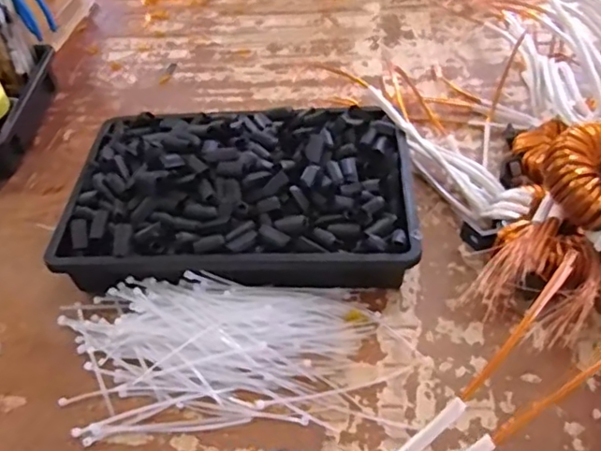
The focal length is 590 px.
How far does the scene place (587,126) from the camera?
22.24 inches

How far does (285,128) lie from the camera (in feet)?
2.24

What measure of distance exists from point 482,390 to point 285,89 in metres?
0.51

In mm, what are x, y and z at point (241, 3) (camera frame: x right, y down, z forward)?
(-104, -397, 1050)

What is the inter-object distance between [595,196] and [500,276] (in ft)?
0.35

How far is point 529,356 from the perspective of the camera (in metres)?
0.52

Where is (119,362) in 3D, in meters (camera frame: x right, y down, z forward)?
(-0.170, 0.129, 0.553)

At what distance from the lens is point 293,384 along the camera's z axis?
0.53 m

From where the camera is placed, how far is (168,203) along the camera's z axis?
23.51 inches

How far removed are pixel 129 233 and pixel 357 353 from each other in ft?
0.82

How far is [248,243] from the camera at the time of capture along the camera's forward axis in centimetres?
57.0

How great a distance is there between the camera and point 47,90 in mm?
866

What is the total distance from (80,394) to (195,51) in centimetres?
59.5

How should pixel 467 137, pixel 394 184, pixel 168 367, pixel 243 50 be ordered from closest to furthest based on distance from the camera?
pixel 168 367
pixel 394 184
pixel 467 137
pixel 243 50

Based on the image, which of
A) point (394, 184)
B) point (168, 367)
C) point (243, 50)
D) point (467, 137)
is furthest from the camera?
point (243, 50)

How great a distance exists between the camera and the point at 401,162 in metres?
0.64

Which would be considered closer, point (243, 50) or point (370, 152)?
point (370, 152)

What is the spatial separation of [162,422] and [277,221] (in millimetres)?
212

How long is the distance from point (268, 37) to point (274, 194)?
0.46 meters

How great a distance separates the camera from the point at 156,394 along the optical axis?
0.53m

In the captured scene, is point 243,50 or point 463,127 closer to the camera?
point 463,127

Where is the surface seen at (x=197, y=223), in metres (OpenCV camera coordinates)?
(-0.102, -0.002, 0.584)

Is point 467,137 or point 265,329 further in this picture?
point 467,137
